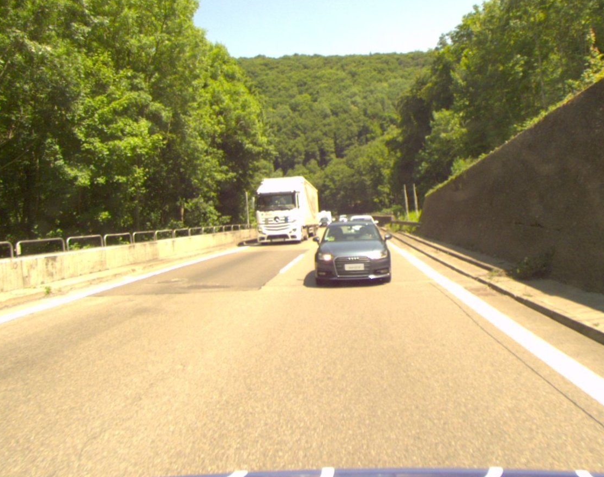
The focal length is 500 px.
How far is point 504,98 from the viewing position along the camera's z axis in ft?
161

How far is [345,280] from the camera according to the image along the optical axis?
12.0m

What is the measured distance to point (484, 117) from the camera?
5655 cm

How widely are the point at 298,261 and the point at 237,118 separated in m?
24.3

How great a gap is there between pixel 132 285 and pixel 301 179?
1855 centimetres

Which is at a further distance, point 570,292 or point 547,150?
point 547,150

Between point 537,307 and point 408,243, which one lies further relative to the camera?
point 408,243

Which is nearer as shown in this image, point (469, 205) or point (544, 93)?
point (469, 205)

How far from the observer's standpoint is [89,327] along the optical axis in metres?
8.43

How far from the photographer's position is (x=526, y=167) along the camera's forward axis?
40.5 feet

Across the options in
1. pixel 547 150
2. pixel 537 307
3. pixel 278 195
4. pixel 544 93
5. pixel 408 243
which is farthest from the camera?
pixel 544 93

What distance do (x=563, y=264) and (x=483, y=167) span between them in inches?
348

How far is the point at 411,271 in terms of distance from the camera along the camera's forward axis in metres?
13.0

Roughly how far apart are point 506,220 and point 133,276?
1120 cm

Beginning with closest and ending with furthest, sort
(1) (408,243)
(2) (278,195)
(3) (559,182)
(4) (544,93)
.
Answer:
(3) (559,182) → (1) (408,243) → (2) (278,195) → (4) (544,93)

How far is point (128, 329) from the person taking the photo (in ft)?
26.5

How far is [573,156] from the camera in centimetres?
958

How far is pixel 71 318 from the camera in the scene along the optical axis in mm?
9327

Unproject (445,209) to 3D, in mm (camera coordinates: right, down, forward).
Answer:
(6611, -1322, 22185)

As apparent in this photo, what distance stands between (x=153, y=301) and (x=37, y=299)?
8.93ft

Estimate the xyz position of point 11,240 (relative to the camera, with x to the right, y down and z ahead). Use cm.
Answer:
(-1641, 5, 2932)

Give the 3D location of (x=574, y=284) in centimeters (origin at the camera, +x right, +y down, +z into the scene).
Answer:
(473, 79, 833)

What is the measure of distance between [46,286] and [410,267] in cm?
949
